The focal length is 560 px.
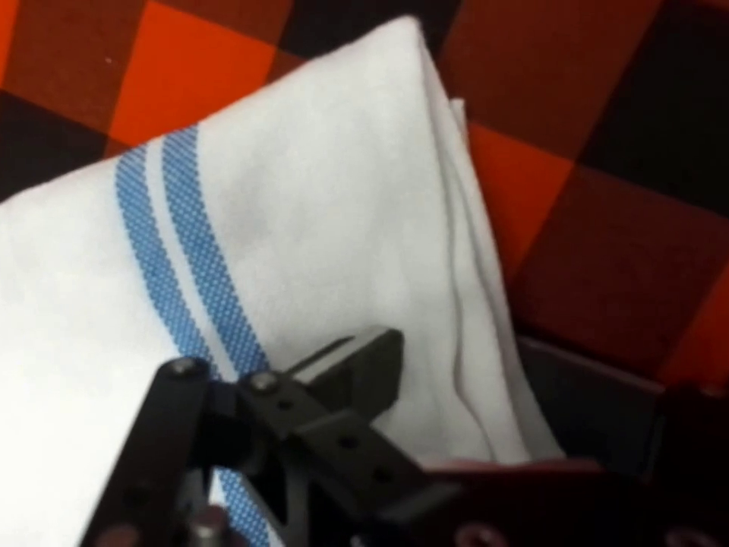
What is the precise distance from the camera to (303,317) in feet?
0.469

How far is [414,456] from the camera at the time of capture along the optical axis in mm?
91

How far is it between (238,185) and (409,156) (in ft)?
0.142

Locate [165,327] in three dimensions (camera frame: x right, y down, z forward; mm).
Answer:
(-55, 15, 150)

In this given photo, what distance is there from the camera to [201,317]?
14.7 cm

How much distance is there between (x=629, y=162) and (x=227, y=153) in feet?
0.318

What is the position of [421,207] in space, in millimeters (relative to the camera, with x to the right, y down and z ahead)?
(13, -16, 134)

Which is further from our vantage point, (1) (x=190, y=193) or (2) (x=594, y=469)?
(1) (x=190, y=193)

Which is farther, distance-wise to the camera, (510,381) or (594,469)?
(510,381)

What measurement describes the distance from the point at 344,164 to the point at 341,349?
45 mm

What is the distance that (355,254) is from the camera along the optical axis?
0.139 meters

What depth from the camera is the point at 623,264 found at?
0.460ft

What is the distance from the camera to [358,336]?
14.0 centimetres

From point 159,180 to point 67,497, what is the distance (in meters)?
0.107

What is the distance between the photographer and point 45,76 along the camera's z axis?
6.52 inches

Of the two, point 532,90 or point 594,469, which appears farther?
point 532,90

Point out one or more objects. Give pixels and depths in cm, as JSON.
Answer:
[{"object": "towel", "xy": [328, 204], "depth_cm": 13.8}]

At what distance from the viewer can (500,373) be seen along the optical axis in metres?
0.139
